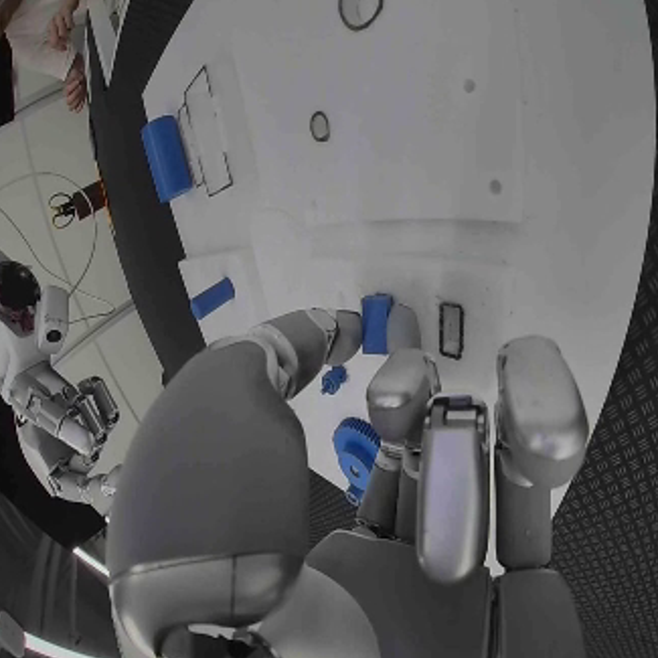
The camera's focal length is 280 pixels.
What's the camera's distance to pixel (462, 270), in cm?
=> 11.3 centimeters
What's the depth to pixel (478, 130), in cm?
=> 8.7 centimeters
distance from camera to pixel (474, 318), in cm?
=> 11.6 centimeters
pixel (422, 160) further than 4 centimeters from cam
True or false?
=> true
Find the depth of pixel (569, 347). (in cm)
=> 9.3 centimeters
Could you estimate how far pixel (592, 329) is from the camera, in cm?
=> 8.4 centimeters
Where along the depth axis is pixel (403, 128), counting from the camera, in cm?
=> 10.6 centimeters
